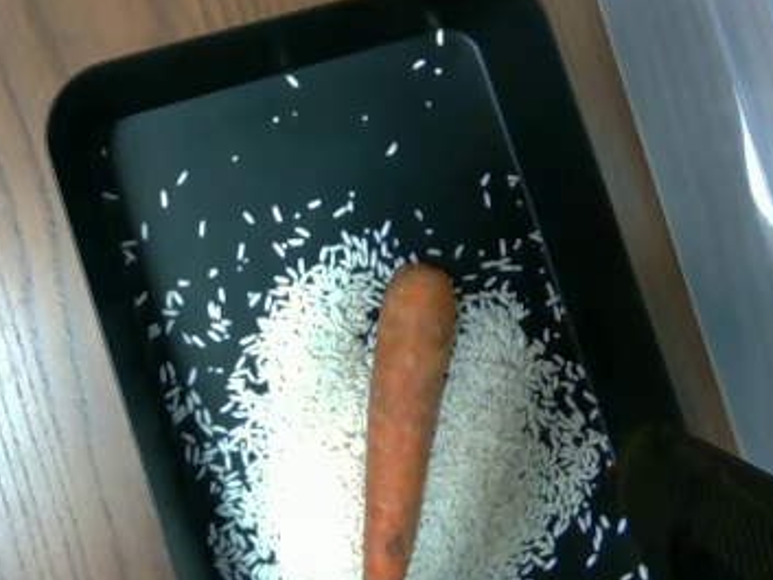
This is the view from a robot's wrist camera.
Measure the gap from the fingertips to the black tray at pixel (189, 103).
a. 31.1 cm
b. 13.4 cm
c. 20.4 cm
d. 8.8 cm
c.
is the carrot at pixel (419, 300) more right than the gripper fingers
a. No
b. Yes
b.
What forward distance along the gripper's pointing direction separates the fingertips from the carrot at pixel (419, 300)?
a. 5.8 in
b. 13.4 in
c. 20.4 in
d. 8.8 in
a.
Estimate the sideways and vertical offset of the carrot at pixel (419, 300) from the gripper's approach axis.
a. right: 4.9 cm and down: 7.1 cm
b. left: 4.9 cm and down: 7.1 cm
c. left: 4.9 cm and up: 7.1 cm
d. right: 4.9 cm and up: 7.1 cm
a.
